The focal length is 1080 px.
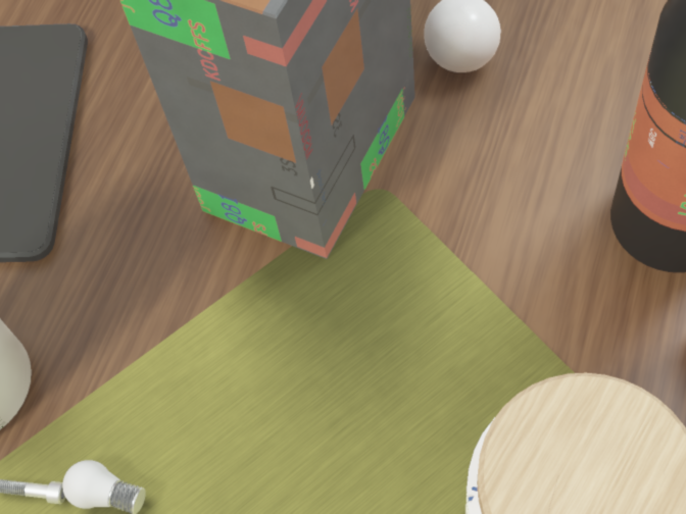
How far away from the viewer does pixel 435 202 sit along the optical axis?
0.538 m

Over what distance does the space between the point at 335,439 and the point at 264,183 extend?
0.119 m

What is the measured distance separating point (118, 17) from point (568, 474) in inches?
15.06

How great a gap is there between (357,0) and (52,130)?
208 mm

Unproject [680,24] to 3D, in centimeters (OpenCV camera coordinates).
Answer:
(12.3, -8.5, 39.0)

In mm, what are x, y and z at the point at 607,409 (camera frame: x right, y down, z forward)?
(92, 53, 375)

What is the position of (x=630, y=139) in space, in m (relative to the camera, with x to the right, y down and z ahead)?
(0.125, -0.051, 0.467)

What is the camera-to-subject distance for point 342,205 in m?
0.519

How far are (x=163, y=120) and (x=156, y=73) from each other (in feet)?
0.434

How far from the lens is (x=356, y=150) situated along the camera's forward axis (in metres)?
0.508

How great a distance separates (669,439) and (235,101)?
0.210 metres

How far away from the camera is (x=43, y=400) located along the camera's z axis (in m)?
0.506

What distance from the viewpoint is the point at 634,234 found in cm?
49.9

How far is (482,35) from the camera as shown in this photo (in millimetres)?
545

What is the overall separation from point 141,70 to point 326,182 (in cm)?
16.5

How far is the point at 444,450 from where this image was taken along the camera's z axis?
0.476 m

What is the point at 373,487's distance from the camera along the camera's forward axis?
1.546 ft

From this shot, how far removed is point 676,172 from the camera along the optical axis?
0.440 m
